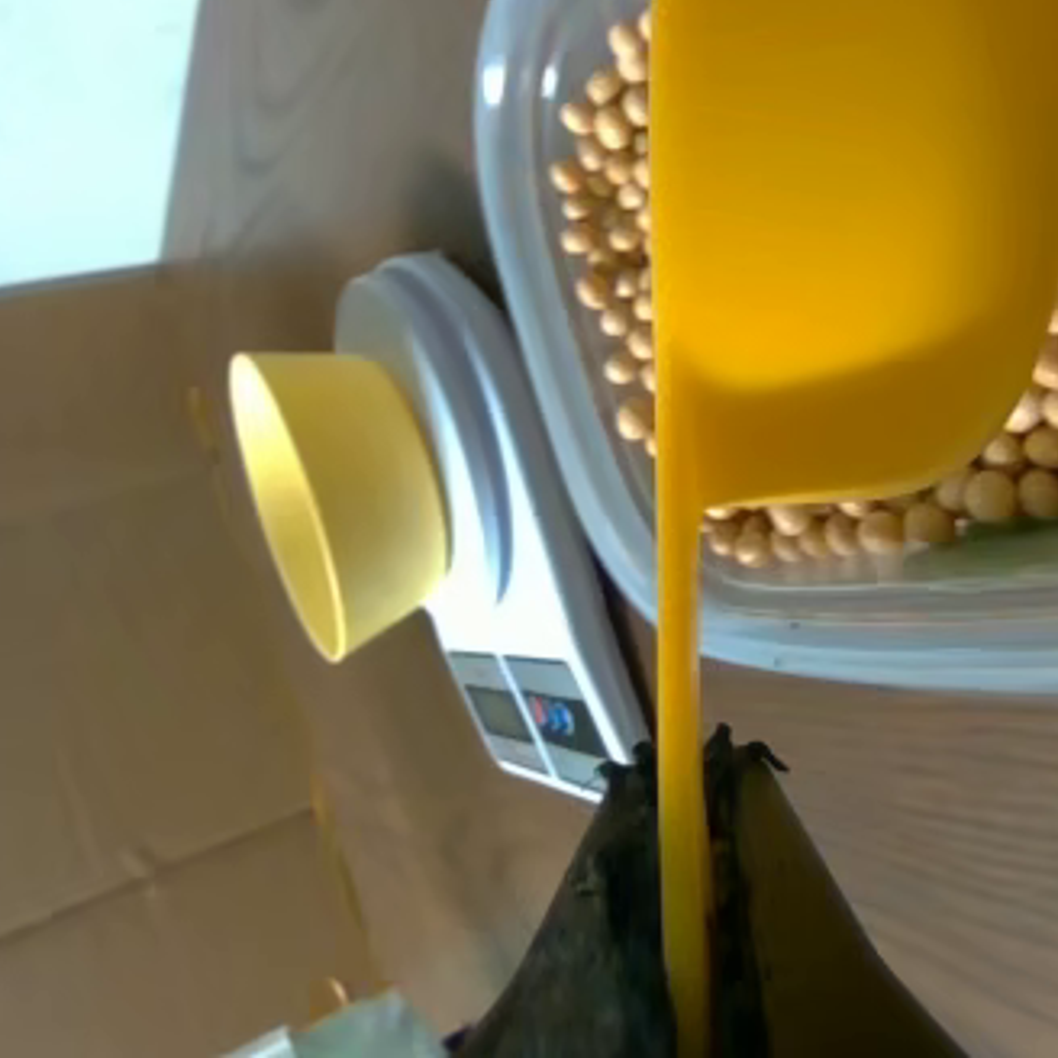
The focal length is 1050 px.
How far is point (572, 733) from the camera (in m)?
0.385
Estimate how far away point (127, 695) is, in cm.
105.0
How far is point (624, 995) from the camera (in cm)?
6.3
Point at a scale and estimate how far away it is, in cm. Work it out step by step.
Pixel: (517, 608)
Edges: (393, 259), (582, 794)
Size in pixels = sqrt((582 - 393)^2 + (794 - 259)^2) = 567 px
Physical size: about 21.5 cm
Distance from the camera = focal length * physical size / size in pixels = 1050 * 21.5 / 567 = 39.8 cm
